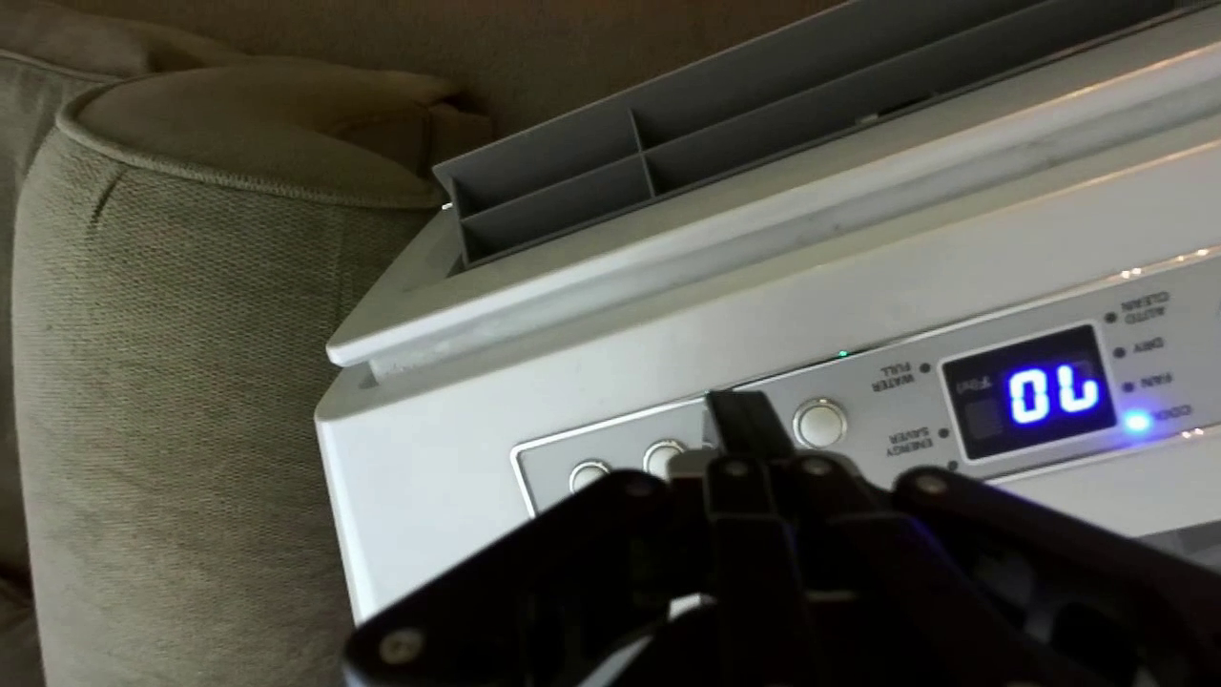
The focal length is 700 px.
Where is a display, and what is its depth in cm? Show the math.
Position in the image: (1027, 387)
Opposite edges: (1016, 343), (1041, 443)
Apparent size = sqrt((1041 - 1016)^2 + (443 - 343)^2) = 103 px
True size: about 3.0 cm
Distance from the camera = focal length * true size / apparent size = 700 * 3.0 / 103 = 20.4 cm
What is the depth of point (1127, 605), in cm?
9.5
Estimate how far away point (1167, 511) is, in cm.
19.9
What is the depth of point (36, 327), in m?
0.40
